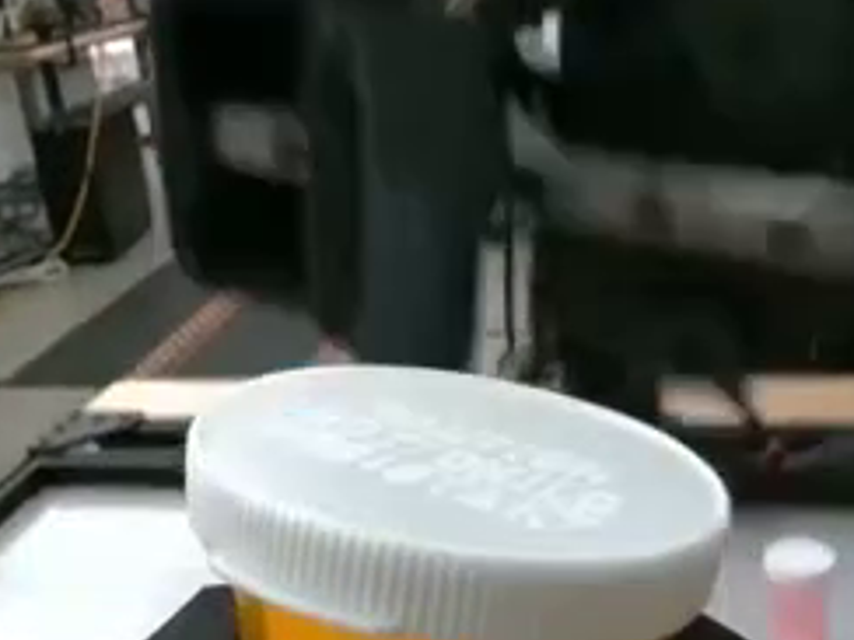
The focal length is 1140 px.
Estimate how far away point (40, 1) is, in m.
4.630
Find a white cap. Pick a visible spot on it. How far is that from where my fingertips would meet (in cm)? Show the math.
Where the fingertips would meet: pixel (433, 638), depth ~ 11.0 cm
White cap: pixel (425, 501), depth ~ 8.3 cm
Ahead = object depth - fingertip depth = 8.3 - 11.0 = -2.7 cm
Right of the fingertips ~ -0.3 cm
Down from the fingertips ~ -1.5 cm
Straight-line distance = sqrt(ahead**2 + right**2 + down**2) = sqrt((-2.7)**2 + (-0.3)**2 + (-1.5)**2) = 3.1 cm
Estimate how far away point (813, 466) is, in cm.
58.5
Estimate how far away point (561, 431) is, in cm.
9.7
